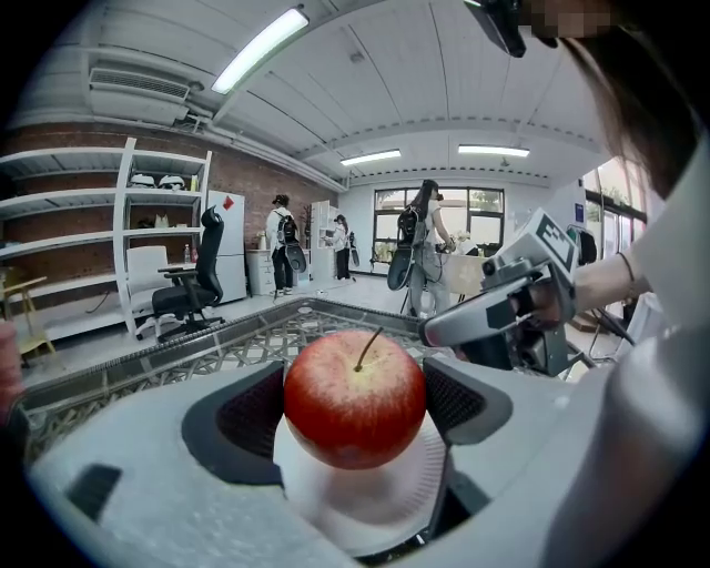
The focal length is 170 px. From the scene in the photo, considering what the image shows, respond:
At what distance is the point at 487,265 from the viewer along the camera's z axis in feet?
0.54

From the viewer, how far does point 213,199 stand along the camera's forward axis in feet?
5.27

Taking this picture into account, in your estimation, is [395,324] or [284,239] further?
[284,239]

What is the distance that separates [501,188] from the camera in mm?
3203

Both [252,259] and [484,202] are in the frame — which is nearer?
[252,259]

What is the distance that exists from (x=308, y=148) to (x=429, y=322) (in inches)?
161.79

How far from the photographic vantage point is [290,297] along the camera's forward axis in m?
2.53

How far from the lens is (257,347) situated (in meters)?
0.22

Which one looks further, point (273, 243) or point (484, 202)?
point (484, 202)

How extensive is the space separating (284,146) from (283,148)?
0.228ft

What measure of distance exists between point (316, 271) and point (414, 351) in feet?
13.85

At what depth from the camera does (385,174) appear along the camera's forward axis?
4.17 metres

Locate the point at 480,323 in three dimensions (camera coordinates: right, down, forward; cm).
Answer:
(9.4, 3.2, 10.6)

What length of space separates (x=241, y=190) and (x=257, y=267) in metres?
1.47

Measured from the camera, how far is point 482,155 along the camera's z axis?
8.282 feet

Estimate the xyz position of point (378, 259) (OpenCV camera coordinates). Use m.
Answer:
(0.722, -0.650, 5.069)

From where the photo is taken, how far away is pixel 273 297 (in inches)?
96.31
